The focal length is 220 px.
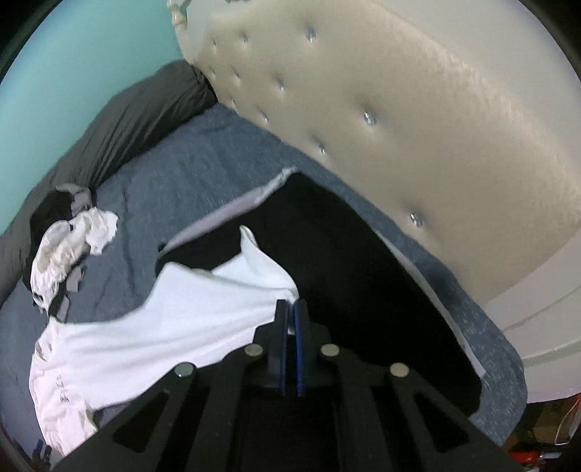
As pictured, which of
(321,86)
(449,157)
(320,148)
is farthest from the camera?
(320,148)

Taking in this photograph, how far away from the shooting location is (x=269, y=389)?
0.063 meters

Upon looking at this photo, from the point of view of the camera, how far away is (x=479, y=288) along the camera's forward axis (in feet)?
0.635

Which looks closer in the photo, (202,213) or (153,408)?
(153,408)

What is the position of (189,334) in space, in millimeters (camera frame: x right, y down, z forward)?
(-101, 85, 197)

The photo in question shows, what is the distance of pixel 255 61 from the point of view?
276 millimetres

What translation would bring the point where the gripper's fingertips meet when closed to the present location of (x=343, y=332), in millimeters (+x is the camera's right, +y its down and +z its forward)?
(38, 23, 23)

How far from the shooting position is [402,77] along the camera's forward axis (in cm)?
13.3

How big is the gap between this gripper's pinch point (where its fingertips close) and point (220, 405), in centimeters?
8.3

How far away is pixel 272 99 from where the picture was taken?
0.330 m

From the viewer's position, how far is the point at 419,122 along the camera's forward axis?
0.155 metres

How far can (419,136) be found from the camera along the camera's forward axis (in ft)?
0.542

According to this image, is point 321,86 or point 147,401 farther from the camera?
point 321,86

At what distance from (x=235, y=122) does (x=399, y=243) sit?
1.594 ft

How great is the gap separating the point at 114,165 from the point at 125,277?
1.518 ft

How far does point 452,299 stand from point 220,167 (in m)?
0.464

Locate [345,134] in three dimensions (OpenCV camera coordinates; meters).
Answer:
(0.071, -0.149, 0.253)

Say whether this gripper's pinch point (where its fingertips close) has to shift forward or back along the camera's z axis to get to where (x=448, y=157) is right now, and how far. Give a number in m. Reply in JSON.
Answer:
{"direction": "forward", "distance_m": 0.023}

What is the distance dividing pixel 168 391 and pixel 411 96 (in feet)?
0.817

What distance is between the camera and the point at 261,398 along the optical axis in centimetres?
6.4

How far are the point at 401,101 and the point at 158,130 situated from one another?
703 millimetres

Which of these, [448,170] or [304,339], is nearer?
[304,339]

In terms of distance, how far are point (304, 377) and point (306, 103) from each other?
1.066 ft

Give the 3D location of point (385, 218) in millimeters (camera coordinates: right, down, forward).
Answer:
(133, -45, 290)

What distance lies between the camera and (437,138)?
150mm

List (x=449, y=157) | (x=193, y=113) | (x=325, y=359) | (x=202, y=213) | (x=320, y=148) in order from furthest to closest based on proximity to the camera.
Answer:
(x=193, y=113), (x=202, y=213), (x=320, y=148), (x=449, y=157), (x=325, y=359)

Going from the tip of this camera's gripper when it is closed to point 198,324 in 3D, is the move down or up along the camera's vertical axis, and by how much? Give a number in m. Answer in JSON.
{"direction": "down", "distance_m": 0.036}
